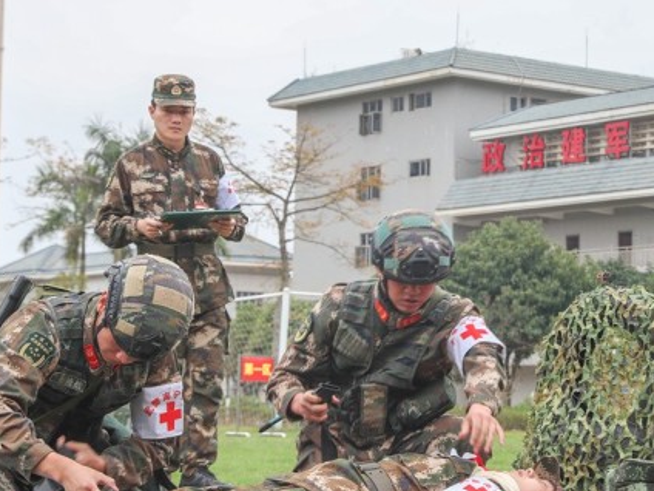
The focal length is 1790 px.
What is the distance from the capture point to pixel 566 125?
74.5 meters

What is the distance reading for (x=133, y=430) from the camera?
860 cm

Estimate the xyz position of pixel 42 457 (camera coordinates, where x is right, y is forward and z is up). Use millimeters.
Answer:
(-1218, 7669, -908)

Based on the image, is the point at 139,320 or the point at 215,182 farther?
the point at 215,182

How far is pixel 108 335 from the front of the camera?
7.95 metres

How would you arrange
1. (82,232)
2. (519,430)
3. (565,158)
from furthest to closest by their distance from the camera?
(565,158), (82,232), (519,430)

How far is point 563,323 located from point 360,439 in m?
2.32

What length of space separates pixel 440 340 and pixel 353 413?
614mm

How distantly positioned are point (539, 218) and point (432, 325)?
213ft

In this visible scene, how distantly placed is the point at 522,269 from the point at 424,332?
179 ft

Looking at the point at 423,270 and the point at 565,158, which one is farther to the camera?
the point at 565,158

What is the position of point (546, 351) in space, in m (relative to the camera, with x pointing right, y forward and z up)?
(1.41, 11.39, -0.68)

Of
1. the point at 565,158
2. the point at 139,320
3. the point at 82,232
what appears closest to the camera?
the point at 139,320

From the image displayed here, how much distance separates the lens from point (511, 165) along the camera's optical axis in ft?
257

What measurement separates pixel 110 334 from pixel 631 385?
4.09 m

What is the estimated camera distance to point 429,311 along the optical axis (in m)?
9.29

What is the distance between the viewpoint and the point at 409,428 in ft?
30.8

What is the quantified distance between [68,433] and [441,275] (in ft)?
6.54

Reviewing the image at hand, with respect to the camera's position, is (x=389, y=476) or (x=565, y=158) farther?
(x=565, y=158)

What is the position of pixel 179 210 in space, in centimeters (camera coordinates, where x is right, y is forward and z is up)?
(-88, 1070, 21)

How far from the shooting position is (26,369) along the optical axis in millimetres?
7896

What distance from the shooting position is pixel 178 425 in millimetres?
8536

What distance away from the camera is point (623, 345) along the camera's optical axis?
35.9ft
